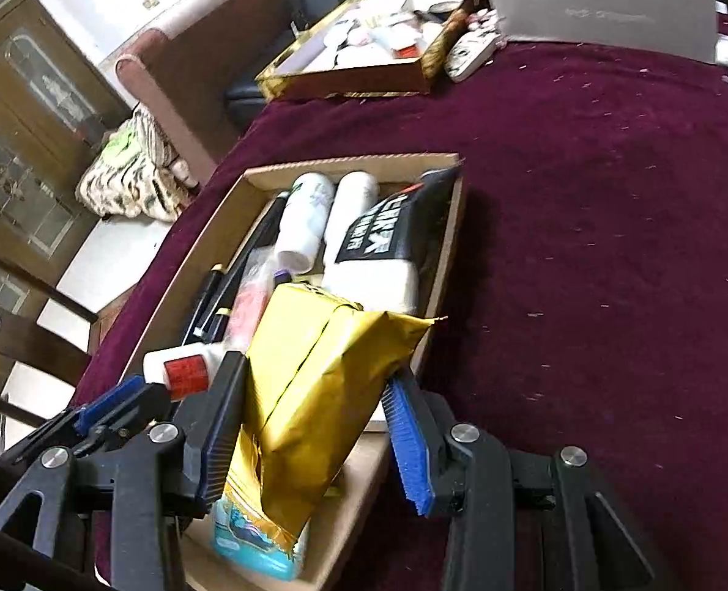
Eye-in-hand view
**Checking: how far is the surface at (0, 341) from my camera right now, in inches? Leave out the unit.**
20.3

**ok so the surface at (623, 299) and the surface at (193, 481), which one is further away from the camera in this shot**
surface at (623, 299)

**Is the distance from the camera to the surface at (335, 43) greater than the distance to the surface at (68, 96)? True or false?**
False

**Tell me the distance between the camera and the surface at (570, 309). In inches, please. Leave out the unit.**
7.6

**What is the direct line distance between the surface at (335, 43) and the surface at (623, 299), in inches? Leave out the unit.**
17.9

**Distance from the surface at (193, 481) to the surface at (570, 309), in inches? Leave out the unit.**
8.0

**I need the actual distance from the surface at (68, 96) to the surface at (423, 271), not the on-screen one. In inches, please. Leave out the unit.**
126.8

